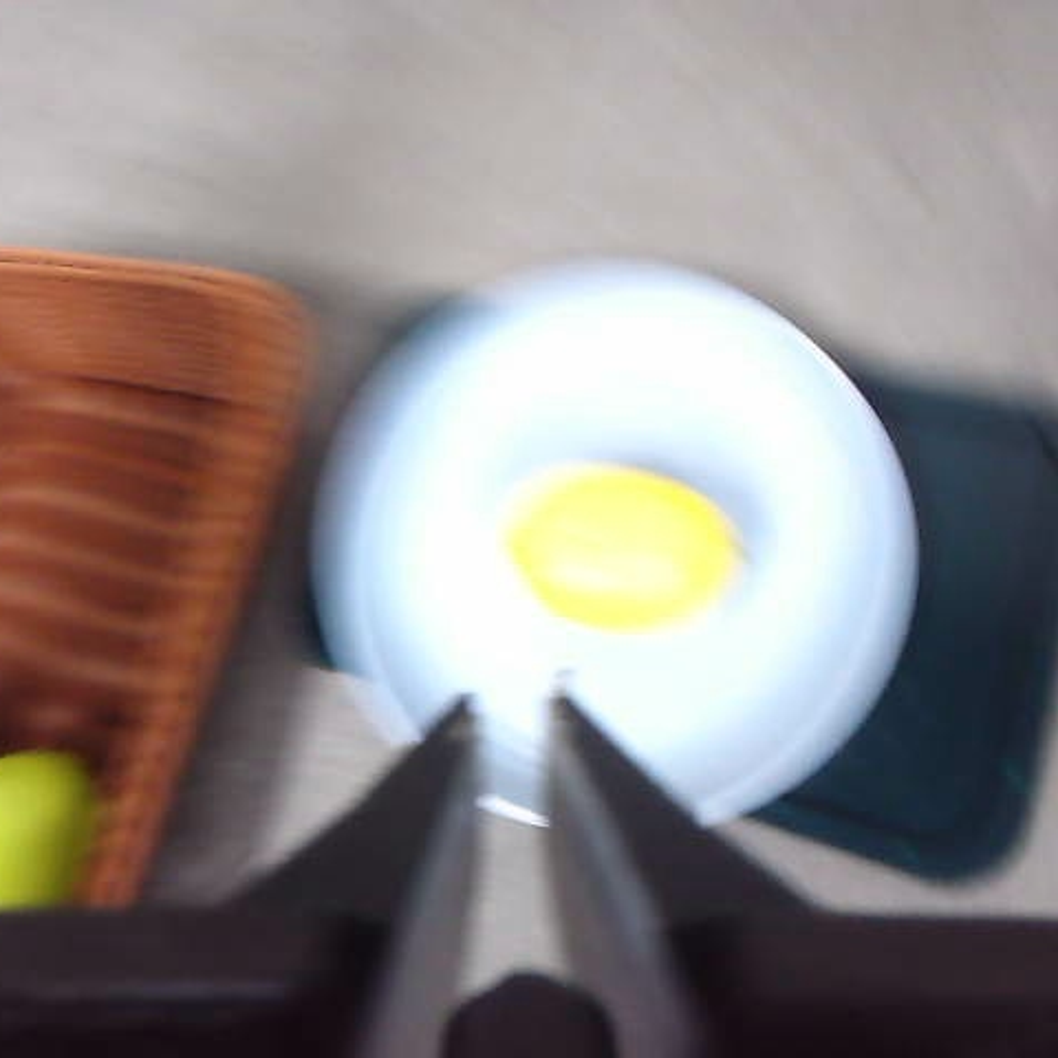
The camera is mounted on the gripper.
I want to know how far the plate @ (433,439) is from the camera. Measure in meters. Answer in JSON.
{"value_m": 0.384}
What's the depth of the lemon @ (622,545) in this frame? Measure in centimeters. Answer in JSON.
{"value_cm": 31.4}
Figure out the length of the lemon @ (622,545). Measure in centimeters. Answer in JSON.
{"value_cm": 7.6}
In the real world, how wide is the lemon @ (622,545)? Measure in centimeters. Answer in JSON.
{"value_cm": 5.4}
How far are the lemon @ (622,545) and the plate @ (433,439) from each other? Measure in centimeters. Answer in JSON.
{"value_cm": 10.3}
